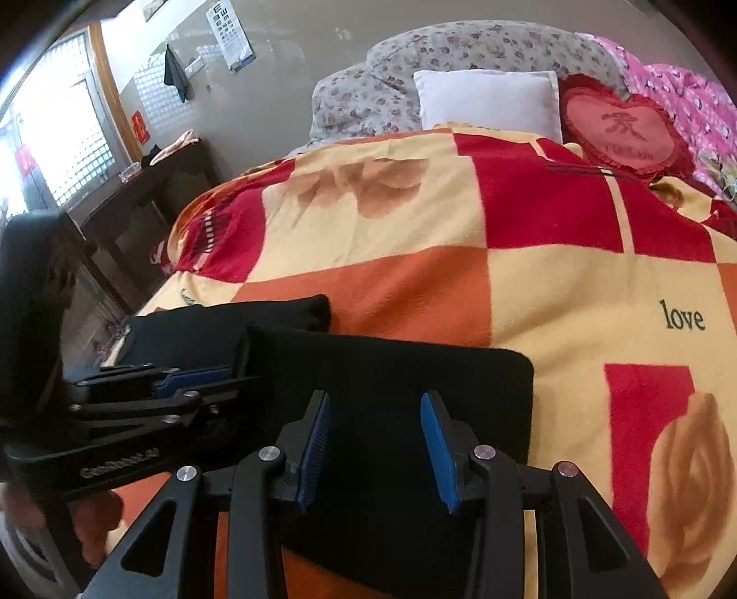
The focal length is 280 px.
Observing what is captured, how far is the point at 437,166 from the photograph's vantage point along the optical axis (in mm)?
227

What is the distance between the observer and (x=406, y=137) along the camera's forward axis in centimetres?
36.8

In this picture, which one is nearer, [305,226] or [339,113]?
[305,226]

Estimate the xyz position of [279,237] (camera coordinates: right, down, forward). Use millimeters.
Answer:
(-103, -102, 302)

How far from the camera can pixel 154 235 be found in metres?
1.76

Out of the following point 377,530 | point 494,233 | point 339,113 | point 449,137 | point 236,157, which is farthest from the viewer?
point 236,157

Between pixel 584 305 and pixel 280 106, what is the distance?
1493 mm

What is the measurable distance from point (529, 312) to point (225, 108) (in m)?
1.76

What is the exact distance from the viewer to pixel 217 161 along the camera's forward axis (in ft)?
4.51

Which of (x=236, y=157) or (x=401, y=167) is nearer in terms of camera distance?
(x=401, y=167)

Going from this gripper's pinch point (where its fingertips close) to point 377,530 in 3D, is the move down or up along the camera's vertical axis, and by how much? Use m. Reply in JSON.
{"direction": "down", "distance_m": 0.051}

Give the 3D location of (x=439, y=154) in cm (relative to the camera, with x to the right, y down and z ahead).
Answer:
(9.3, -23.3, 32.6)

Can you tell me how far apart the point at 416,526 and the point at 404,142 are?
442mm

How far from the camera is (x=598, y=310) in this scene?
0.511 ft

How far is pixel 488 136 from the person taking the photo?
337 millimetres

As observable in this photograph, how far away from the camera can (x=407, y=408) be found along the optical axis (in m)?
0.13

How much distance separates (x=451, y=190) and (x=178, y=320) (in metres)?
0.28

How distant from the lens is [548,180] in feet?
0.60

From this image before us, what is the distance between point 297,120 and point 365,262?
1.31 metres

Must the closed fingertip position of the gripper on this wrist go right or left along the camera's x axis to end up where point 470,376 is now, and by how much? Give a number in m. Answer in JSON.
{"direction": "right", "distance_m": 0.045}

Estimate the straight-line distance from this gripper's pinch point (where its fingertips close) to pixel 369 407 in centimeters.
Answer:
0.2

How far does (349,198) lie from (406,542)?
0.28 meters

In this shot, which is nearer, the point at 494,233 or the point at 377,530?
the point at 377,530

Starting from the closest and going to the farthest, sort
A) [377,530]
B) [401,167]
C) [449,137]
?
[377,530]
[401,167]
[449,137]

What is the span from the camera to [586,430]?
114mm

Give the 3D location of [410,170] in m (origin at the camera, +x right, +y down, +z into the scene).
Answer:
(0.038, -0.148, 0.238)

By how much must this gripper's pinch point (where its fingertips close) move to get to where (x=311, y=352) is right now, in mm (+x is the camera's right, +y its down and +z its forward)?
(-32, -23, 17)
